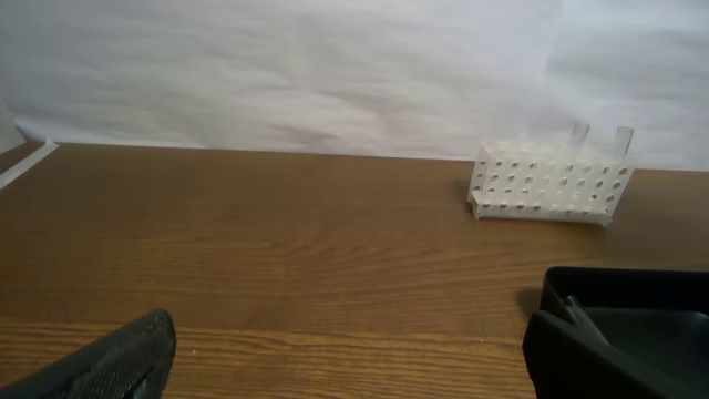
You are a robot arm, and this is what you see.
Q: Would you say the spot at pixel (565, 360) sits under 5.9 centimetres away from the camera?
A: No.
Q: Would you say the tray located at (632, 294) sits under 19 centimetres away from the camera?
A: No.
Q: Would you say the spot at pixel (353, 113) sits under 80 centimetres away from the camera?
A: Yes.
